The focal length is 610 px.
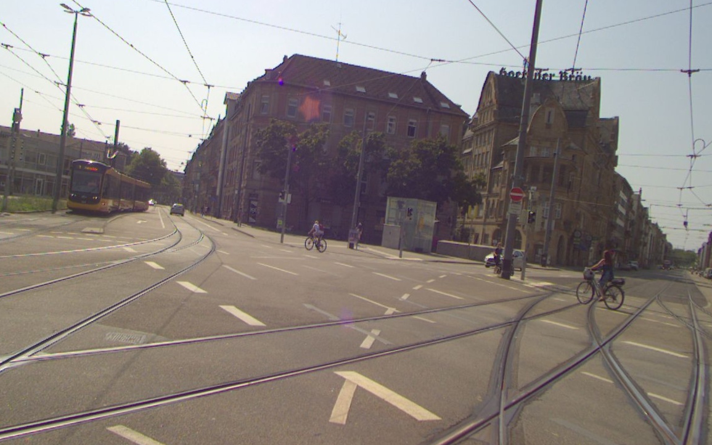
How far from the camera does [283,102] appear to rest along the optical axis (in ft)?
217

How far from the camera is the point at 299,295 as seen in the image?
38.6 feet

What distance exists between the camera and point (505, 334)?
10847 millimetres

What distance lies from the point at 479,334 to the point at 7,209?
83.6ft

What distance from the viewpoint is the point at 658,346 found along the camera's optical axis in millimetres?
11916

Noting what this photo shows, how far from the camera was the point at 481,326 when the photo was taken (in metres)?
11.4

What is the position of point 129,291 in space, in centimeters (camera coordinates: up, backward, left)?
(-108, -966, 370)

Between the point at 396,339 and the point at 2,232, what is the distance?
46.7 ft

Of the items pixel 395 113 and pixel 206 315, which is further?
pixel 395 113

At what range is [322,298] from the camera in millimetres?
11832

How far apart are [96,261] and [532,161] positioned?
69.1 metres

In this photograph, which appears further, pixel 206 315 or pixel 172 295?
pixel 172 295

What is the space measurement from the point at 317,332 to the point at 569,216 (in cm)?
7765

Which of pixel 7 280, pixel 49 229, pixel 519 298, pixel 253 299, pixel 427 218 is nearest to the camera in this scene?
pixel 7 280

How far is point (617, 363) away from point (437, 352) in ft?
10.3

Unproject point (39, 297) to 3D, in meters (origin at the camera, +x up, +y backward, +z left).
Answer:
(-0.99, -8.01, 4.34)

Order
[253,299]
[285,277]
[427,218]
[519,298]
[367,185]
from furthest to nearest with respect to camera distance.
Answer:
[367,185], [427,218], [519,298], [285,277], [253,299]

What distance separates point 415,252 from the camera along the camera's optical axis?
48741mm

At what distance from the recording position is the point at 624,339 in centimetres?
1232

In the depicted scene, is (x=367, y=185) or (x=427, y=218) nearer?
(x=427, y=218)

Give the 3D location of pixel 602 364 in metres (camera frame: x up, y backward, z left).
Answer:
(-1.97, -9.13, -3.54)

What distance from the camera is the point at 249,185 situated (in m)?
66.7

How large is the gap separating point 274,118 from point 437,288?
5107 cm
